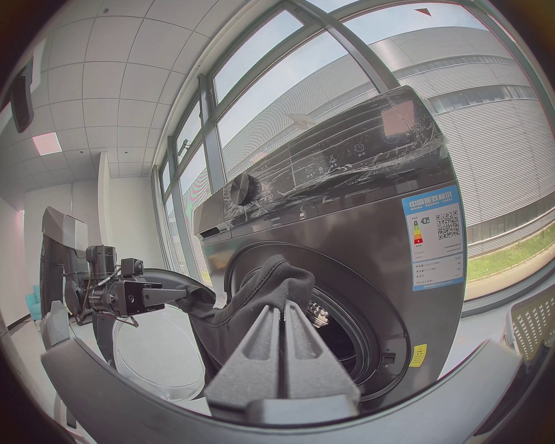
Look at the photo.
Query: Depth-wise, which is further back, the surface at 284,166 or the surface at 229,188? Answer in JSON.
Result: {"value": "surface at 229,188"}
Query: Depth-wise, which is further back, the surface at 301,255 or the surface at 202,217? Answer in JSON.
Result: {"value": "surface at 202,217"}
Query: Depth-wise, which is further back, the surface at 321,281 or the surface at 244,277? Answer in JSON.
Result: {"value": "surface at 244,277"}
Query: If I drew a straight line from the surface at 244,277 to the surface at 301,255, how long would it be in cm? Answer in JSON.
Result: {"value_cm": 18.0}
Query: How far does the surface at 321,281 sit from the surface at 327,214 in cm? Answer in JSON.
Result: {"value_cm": 10.5}
